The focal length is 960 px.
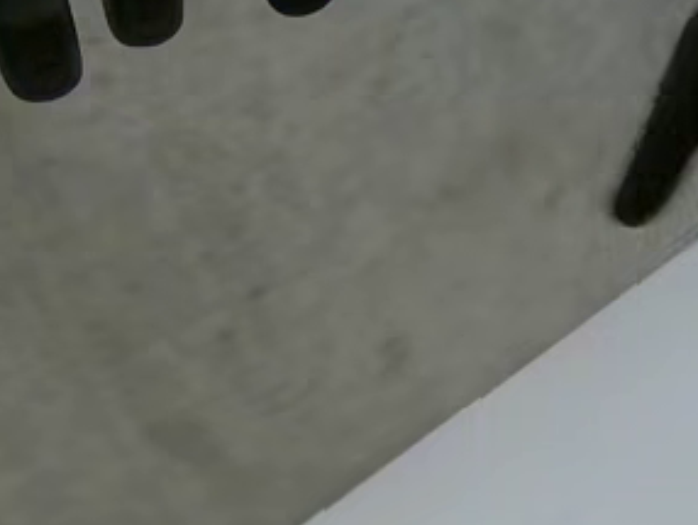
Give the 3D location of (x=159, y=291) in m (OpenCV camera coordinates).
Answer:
(-0.135, 0.022, 0.686)

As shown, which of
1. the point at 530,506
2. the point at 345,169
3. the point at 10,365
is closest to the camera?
the point at 530,506

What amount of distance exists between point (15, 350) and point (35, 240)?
76 millimetres

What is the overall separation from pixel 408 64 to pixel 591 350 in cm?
27.3

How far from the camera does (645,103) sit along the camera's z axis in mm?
908

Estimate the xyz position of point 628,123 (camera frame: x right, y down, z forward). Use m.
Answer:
(0.254, -0.124, 0.897)

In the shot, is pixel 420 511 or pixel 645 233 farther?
pixel 645 233

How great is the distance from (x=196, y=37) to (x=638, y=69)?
42.0 centimetres

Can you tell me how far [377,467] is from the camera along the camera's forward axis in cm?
74.2

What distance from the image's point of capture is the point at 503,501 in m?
0.554

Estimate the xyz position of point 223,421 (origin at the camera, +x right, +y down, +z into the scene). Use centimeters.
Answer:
(-9.2, 11.7, 69.4)

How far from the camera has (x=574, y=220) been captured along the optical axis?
85.6cm

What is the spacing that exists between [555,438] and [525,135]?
0.319m

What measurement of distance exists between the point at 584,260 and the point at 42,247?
18.23 inches

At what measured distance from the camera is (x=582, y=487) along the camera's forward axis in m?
0.519

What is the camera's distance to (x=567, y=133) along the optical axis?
0.865 meters

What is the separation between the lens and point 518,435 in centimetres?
65.6

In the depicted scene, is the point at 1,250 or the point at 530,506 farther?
the point at 1,250

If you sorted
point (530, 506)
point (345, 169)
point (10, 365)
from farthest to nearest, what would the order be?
point (345, 169)
point (10, 365)
point (530, 506)

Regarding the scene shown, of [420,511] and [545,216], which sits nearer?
[420,511]

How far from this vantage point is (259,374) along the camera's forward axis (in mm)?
711

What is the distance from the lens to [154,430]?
67.2 centimetres

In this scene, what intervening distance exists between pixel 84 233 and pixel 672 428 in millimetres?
406
